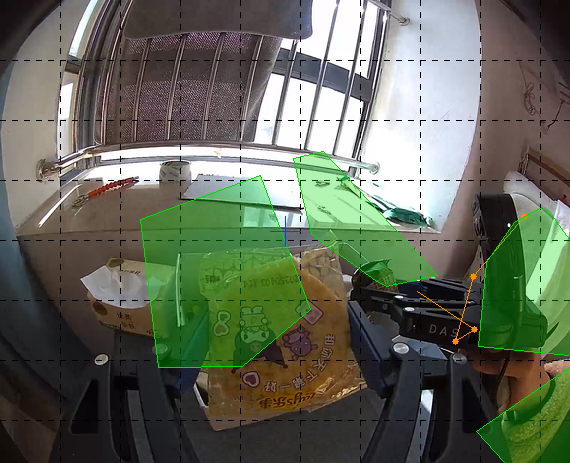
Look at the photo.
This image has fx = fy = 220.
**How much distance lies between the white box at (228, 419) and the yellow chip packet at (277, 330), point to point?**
around 162 mm

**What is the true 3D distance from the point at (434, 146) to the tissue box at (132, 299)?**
around 932 mm

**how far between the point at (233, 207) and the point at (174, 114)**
around 458 mm

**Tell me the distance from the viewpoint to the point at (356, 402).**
around 244 mm

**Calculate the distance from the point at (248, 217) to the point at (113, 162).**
around 702 mm

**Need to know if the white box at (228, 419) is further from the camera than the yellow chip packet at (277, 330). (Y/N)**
Y

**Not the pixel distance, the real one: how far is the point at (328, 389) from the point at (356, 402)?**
around 231 mm

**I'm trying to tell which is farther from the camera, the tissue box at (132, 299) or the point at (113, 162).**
the point at (113, 162)

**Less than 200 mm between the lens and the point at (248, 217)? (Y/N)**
N

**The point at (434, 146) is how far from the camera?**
around 587 mm

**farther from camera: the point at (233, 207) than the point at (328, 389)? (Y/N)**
Y

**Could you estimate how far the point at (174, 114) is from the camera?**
around 566 mm

